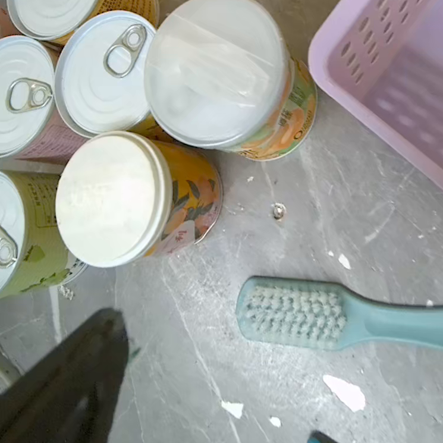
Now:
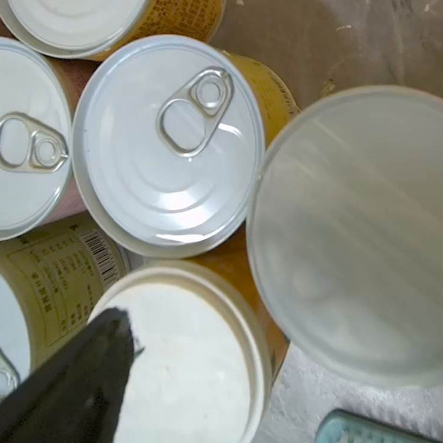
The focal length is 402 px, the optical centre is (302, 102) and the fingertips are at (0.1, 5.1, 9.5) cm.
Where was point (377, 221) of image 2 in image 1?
[207, 55]
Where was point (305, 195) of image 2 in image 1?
[173, 52]
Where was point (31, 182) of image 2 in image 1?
[29, 117]
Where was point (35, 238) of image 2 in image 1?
[31, 163]
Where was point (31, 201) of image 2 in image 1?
[29, 129]
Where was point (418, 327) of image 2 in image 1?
[230, 100]
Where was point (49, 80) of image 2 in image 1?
[41, 54]
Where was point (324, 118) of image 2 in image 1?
[182, 13]
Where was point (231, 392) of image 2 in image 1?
[144, 189]
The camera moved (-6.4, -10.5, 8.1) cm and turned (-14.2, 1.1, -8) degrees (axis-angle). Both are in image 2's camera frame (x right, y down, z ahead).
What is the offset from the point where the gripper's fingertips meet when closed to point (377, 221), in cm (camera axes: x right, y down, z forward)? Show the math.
Same point in image 1: (207, 55)
Lens distortion: small
With the camera's turn undone = (207, 55) rotated by (14.2, -1.1, 8) degrees = (207, -66)
Shift in y = -66 - 221 = -287 px
Pixels from centre = -66 - 102 = -168 px
Depth = (focal length * move down - pixels from centre * move ahead) / shift = (402 * (-10.5) - (-168) * 8.1) / (-287) = (-4221 - (-1360.8)) / (-287) = -2860.2 / (-287) = 10.0 cm
Right of the camera ~ 1.8 cm
Down from the camera ~ 2.7 cm
Offset = (right, down, depth) - fingertips = (1.8, 2.7, 10.0) - (0.1, 5.1, 9.5) = (1.7, -2.4, 0.5) cm
Between the fingers? no
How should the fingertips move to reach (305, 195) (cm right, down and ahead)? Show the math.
Same point in image 1: (173, 52)
Lens distortion: small
With the camera's turn undone = (173, 52) rotated by (14.2, -1.1, 8) degrees = (171, -75)
Shift in y = -75 - 195 = -270 px
Pixels from centre = -75 - 102 = -177 px
Depth = (focal length * move down - pixels from centre * move ahead) / shift = (402 * (-10.5) - (-177) * 8.1) / (-270) = (-4221 - (-1433.7)) / (-270) = -2787.3 / (-270) = 10.3 cm
Right of the camera ~ 0.1 cm
Down from the camera ~ 2.2 cm
Offset = (right, down, depth) - fingertips = (0.1, 2.2, 10.3) - (0.1, 5.1, 9.5) = (0.0, -2.9, 0.8) cm
Between the fingers? no
